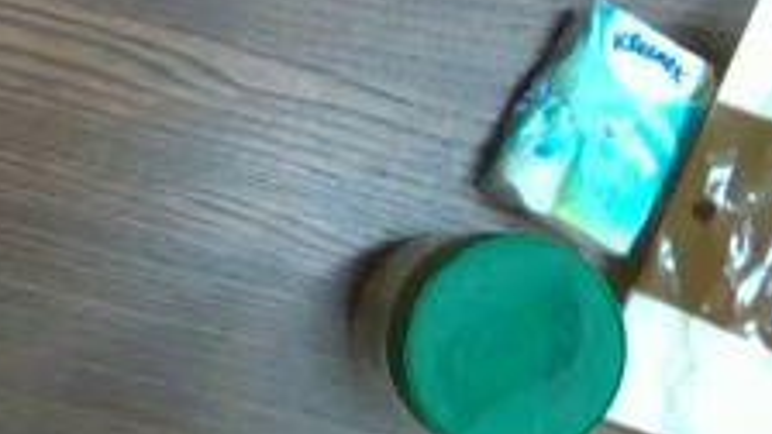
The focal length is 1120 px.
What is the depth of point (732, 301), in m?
0.380
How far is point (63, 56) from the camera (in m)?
0.384
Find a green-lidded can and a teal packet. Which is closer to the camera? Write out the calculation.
Green-lidded can: at (494, 335), depth ~ 31.5 cm
Teal packet: at (608, 111), depth ~ 37.4 cm
Comparison: 31.5 < 37.4
Closer: green-lidded can
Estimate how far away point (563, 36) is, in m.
0.402
